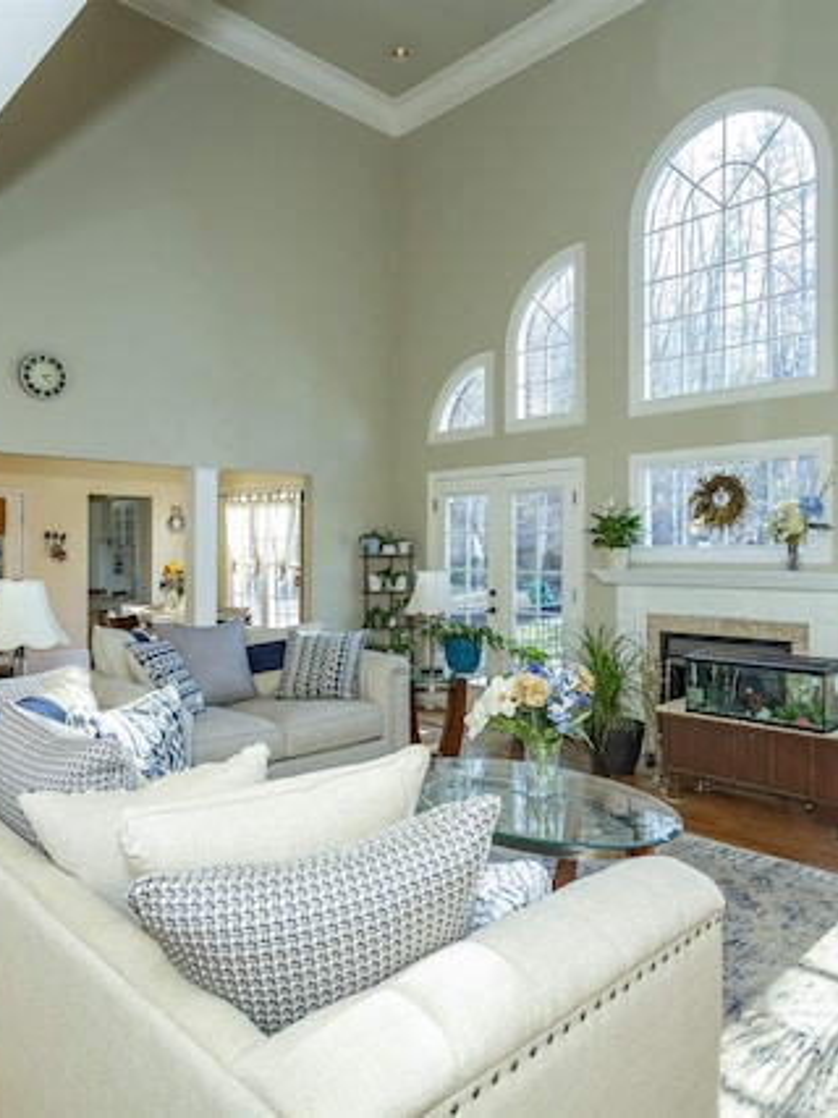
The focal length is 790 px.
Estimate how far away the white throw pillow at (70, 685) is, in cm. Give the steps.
Edges: (36, 692), (94, 692)
True size: about 18.6 cm
Apparent size = 94 - 36 = 58 px
Distance from the camera = focal length * true size / apparent size = 790 * 18.6 / 58 = 253.3 cm
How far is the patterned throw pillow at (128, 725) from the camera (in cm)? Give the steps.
Edges: (70, 725), (180, 694)
True size: about 35.4 cm
Apparent size = sqrt((180 - 70)^2 + (725 - 694)^2) = 114 px
Distance from the camera = focal length * true size / apparent size = 790 * 35.4 / 114 = 245.3 cm
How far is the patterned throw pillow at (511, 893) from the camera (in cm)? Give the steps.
Edges: (473, 904), (552, 866)
True size: about 18.1 cm
Apparent size = sqrt((552 - 473)^2 + (904 - 866)^2) = 88 px
Distance from the camera = focal length * true size / apparent size = 790 * 18.1 / 88 = 162.5 cm
